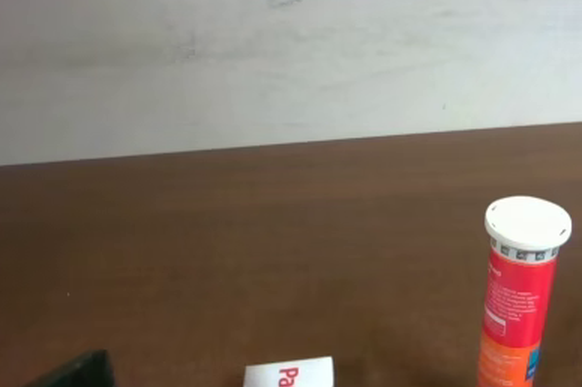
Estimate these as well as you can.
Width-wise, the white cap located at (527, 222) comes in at 0.035 m.
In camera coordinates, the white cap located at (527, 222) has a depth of 0.200 m.
